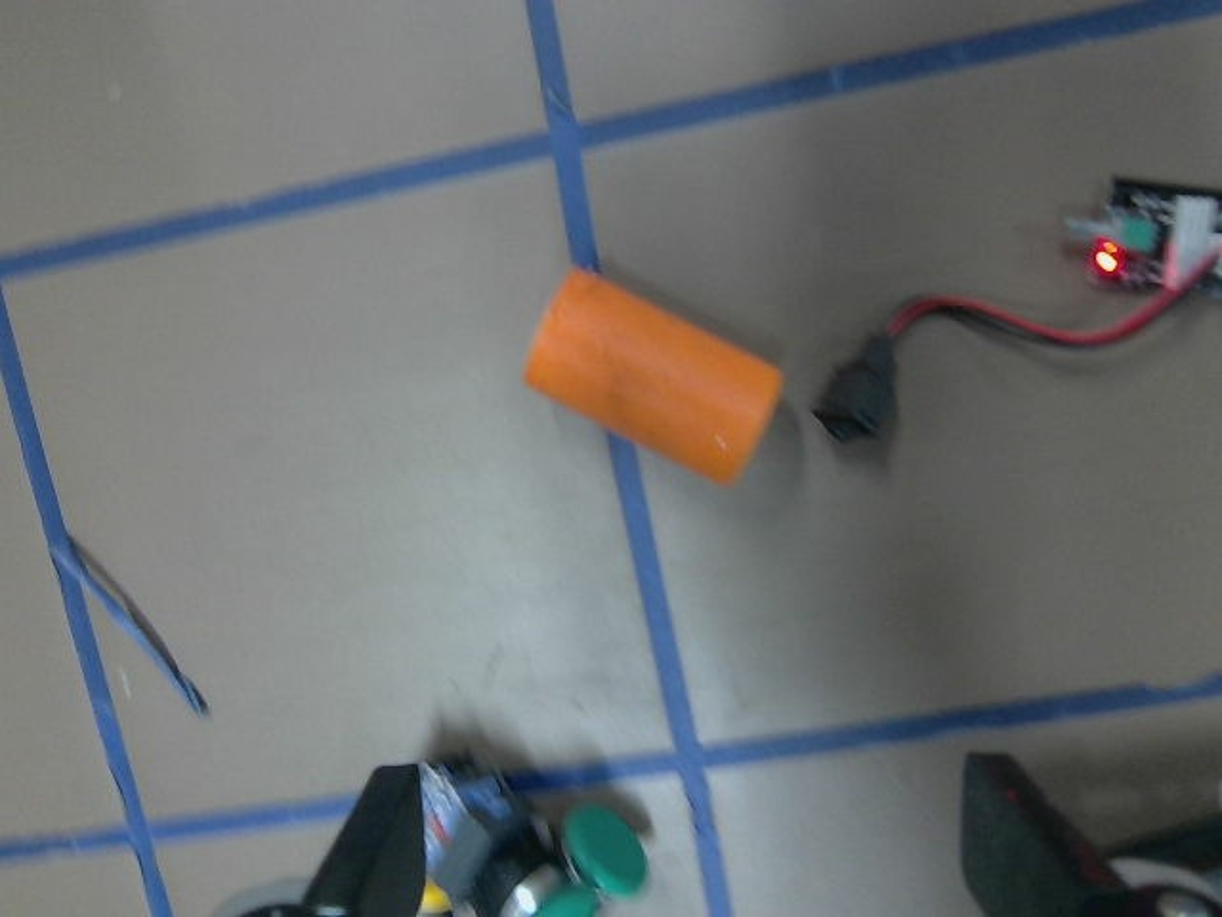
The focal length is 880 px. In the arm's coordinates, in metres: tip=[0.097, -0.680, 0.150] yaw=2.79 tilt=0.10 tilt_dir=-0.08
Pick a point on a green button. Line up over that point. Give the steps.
Green button: pixel (604, 849)
Spot straight below the gripper: (693, 556)
Gap right in the picture: about -0.034 m
Gap up in the picture: about -0.113 m
Picture right, in the arm's axes = (cos(yaw), sin(yaw)) = (cos(2.79), sin(2.79)) = (-0.939, 0.344)
Picture up, in the arm's axes = (-sin(yaw), cos(yaw)) = (-0.344, -0.939)
Move = gap right * picture right + gap up * picture up = -0.034 * (-0.939, 0.344) + (-0.113) * (-0.344, -0.939) = (0.071, 0.094) m
Goal = tip + move = (0.097, -0.680) + (0.071, 0.094) = (0.168, -0.586) m
Distance to move = sqrt(0.071^2 + 0.094^2) = 0.118 m
Already lined up (within 0.02 m)? 0.118 >= 0.02, so no
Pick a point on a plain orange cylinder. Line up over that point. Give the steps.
Plain orange cylinder: pixel (634, 367)
Spot straight below the gripper: (693, 556)
Gap right in the picture: about -0.020 m
Gap up in the picture: about 0.071 m
Picture right, in the arm's axes = (cos(yaw), sin(yaw)) = (cos(2.79), sin(2.79)) = (-0.939, 0.344)
Picture up, in the arm's axes = (-sin(yaw), cos(yaw)) = (-0.344, -0.939)
Move = gap right * picture right + gap up * picture up = -0.020 * (-0.939, 0.344) + 0.071 * (-0.344, -0.939) = (-0.006, -0.074) m
Goal = tip + move = (0.097, -0.680) + (-0.006, -0.074) = (0.091, -0.754) m
Distance to move = sqrt((-0.006)^2 + (-0.074)^2) = 0.074 m
Already lined up (within 0.02 m)? 0.074 >= 0.02, so no
